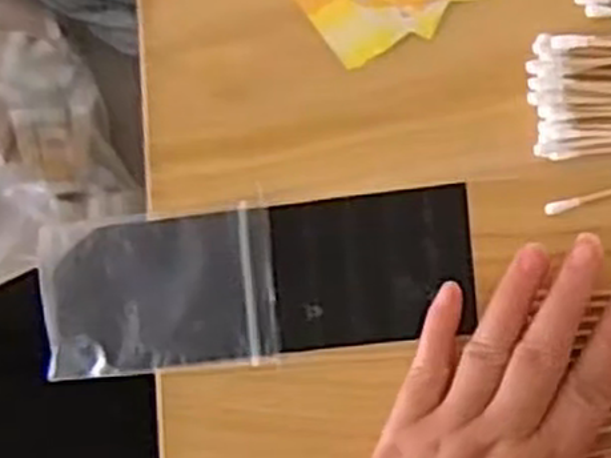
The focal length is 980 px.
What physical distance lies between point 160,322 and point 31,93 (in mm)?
569

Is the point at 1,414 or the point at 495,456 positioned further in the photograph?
the point at 1,414

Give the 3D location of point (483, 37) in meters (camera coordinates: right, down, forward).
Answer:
(0.073, -0.076, 0.399)

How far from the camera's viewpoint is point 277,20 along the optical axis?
42.2cm

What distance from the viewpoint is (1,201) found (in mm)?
906

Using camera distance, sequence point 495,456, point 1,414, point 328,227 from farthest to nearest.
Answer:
point 1,414, point 328,227, point 495,456

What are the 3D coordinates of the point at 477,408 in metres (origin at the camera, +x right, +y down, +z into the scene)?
(0.066, 0.068, 0.362)

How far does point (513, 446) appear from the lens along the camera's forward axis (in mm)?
351

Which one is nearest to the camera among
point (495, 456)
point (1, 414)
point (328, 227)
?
point (495, 456)

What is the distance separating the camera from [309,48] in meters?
0.417

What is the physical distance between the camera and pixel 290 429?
0.402 meters

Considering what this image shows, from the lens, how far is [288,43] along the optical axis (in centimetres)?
42.0

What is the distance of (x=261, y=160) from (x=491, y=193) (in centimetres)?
9.7

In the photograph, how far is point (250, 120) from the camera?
0.421 metres

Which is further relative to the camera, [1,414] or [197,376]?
[1,414]

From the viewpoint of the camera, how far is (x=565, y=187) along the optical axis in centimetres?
38.4

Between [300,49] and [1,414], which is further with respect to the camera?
[1,414]

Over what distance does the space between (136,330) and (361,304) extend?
96 millimetres

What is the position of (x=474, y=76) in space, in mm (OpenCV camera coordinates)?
(70, -61, 398)

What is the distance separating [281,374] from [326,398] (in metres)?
0.021

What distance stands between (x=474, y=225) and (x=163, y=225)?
0.428ft

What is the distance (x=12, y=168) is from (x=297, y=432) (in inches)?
22.62

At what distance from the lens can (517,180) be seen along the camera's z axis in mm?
391
